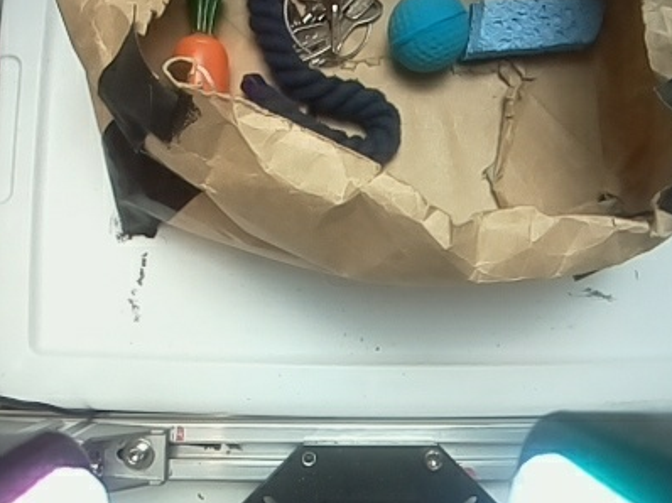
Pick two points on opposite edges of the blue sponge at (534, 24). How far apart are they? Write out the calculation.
Actual span ≈ 6.8 cm
Edges: (469, 30), (602, 18)
Span in pixels = √((602 - 469)² + (30 - 18)²) = 134 px
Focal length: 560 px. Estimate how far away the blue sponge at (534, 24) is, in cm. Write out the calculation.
Depth = focal length · actual span / span in pixels = 560 · 6.8 / 134 = 28.4 cm
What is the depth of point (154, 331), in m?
0.283
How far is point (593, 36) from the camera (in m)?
0.272
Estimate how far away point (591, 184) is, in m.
0.282
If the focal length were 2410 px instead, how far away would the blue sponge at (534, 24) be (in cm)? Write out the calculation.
Depth = focal length · actual span / span in pixels = 2410 · 6.8 / 134 = 122.3 cm
